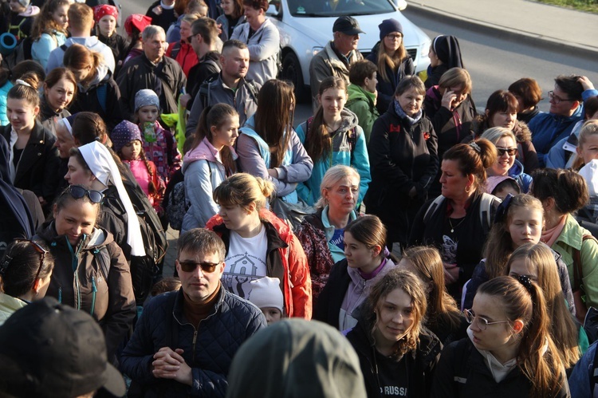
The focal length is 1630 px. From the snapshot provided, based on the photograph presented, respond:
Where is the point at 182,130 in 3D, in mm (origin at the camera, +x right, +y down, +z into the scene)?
(-1283, -753, 17953)

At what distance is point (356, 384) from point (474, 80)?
26.1m

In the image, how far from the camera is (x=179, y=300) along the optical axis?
29.8 feet

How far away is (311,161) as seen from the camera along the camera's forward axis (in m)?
14.4

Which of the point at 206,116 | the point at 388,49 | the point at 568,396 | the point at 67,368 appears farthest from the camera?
the point at 388,49

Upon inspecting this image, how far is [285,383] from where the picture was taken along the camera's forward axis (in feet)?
12.4

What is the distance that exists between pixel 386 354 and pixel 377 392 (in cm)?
28

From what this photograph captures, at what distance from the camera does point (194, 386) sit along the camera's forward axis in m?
8.66

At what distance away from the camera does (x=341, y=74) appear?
18.7 meters

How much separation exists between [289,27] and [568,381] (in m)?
18.7

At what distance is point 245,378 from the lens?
12.7 feet

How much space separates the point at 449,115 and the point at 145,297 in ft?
17.3

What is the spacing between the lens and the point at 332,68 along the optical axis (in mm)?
18578

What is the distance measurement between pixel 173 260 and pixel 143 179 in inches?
110

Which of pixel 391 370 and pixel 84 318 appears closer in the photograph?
pixel 84 318

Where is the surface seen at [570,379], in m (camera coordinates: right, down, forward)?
(1.52, 1.01, 9.16)

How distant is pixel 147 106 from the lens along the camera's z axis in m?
16.6

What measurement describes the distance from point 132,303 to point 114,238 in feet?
3.02

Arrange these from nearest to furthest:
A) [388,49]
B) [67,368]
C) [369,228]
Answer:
[67,368], [369,228], [388,49]

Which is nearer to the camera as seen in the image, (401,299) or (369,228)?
(401,299)

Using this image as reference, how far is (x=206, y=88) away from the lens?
1622 centimetres

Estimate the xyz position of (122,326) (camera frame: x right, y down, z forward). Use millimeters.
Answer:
(-1119, 808, 10352)

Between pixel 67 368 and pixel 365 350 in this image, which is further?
pixel 365 350
